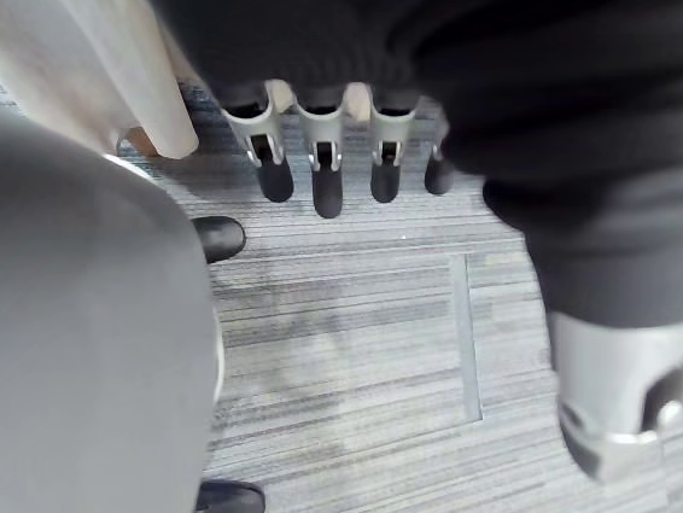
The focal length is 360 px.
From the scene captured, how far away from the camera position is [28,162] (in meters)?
0.130

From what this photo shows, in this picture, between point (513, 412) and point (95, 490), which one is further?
point (513, 412)

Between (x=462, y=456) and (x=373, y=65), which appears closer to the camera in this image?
(x=373, y=65)

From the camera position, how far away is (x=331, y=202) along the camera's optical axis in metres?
0.184

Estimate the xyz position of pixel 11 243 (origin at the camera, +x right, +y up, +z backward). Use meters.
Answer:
(-0.092, 0.004, -0.110)

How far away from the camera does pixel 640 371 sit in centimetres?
5.7

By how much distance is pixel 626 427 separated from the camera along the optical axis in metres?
0.066

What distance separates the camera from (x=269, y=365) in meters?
0.572

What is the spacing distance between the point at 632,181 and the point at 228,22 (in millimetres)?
71

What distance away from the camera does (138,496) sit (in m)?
0.143

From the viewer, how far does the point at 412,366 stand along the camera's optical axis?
630 mm

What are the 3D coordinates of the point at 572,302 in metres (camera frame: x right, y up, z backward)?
(0.038, -0.008, -0.058)

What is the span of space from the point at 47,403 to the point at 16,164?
75 mm

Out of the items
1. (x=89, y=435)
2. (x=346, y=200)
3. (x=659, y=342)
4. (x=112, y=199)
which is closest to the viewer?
(x=659, y=342)

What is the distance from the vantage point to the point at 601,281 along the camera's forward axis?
53 millimetres

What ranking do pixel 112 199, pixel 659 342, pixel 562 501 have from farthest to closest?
pixel 562 501, pixel 112 199, pixel 659 342

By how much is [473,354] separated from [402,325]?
155mm

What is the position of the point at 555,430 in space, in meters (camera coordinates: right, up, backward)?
(0.425, -0.344, -0.702)

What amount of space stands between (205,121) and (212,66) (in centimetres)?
53.8

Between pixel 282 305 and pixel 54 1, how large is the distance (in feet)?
1.404

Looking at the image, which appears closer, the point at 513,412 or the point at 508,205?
the point at 508,205

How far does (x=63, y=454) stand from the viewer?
0.114m

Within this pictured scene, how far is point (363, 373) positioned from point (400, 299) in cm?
13.7
